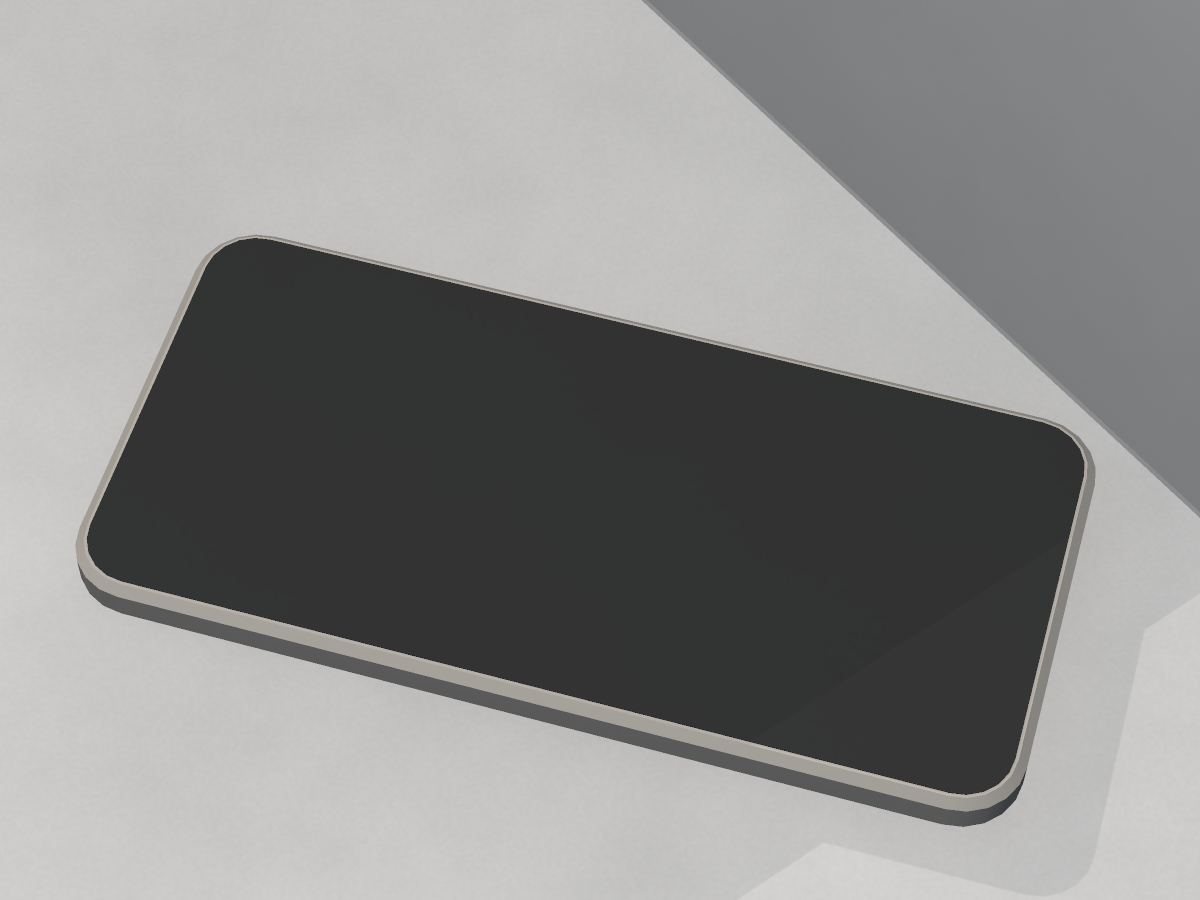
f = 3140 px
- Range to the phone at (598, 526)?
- Seen from the camera, the phone at (598, 526) lies at a depth of 0.494m.
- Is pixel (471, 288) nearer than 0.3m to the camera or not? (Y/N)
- N
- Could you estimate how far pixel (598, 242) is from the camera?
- The z-distance from the camera to pixel (598, 242) is 0.536m.
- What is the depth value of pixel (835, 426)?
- Pixel (835, 426) lies at roughly 0.505m from the camera.
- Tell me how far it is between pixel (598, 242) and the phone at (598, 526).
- Between pixel (598, 242) and the phone at (598, 526), the distance is 0.063m.
